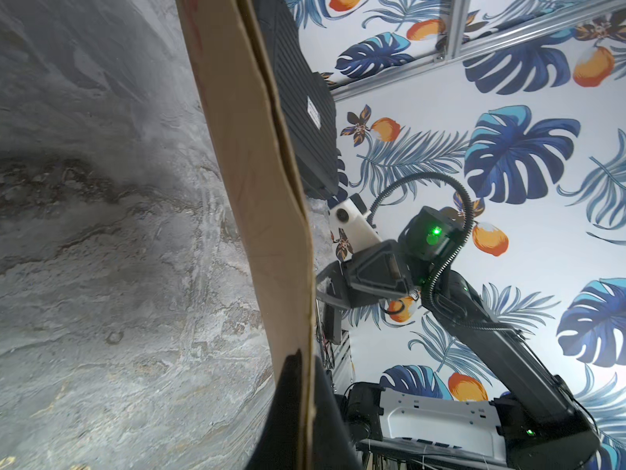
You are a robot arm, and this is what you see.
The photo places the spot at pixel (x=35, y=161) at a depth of 19.2 cm.
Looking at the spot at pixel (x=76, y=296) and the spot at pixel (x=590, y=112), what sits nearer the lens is the spot at pixel (x=76, y=296).
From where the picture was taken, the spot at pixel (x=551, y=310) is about 68.3 cm away.
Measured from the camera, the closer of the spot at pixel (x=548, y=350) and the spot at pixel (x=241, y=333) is the spot at pixel (x=241, y=333).
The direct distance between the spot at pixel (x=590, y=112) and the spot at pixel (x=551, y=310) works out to 46.0 cm.
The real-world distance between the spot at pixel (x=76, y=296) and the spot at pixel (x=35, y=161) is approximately 10.4 cm.
